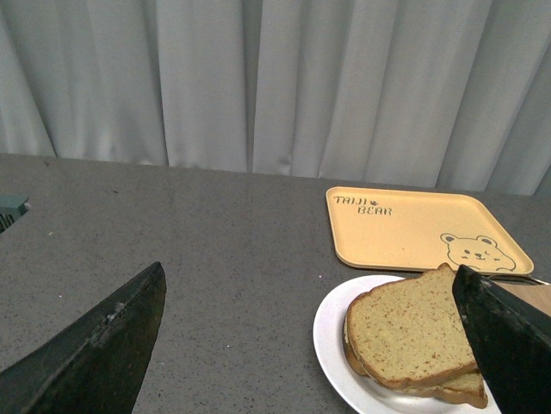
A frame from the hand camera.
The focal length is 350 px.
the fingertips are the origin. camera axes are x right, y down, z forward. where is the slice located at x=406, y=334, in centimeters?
(12.4, 10.6, 24.8)
